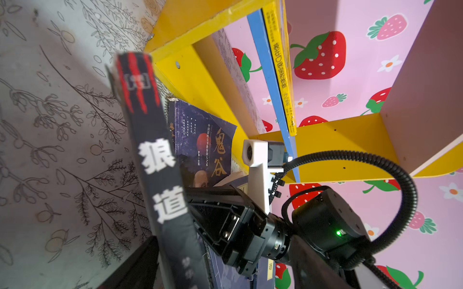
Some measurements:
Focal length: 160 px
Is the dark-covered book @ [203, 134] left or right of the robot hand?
With respect to the fingers, the dark-covered book @ [203, 134] is located on the left.

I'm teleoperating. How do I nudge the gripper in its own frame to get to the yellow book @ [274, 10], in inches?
The hand-frame displacement from the fingertips to the yellow book @ [274, 10] is 1.9in right, 5.1in up and 5.0in forward.

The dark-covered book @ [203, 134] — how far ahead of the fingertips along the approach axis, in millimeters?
In the gripper's forward direction, the gap from the tips to the dark-covered book @ [203, 134] measures 191mm.

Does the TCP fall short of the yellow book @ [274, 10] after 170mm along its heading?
Nope

